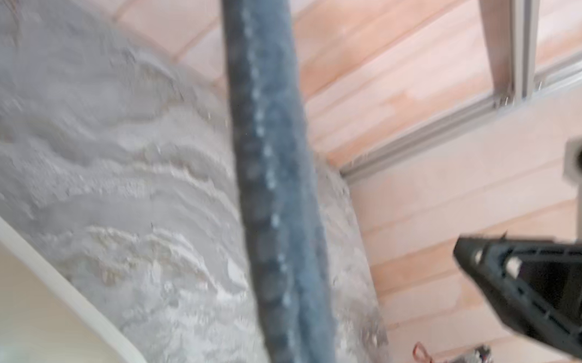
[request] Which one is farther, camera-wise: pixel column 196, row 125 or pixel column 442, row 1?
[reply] pixel column 442, row 1
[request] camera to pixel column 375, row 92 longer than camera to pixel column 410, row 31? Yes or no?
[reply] yes
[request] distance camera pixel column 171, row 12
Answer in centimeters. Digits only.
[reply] 40
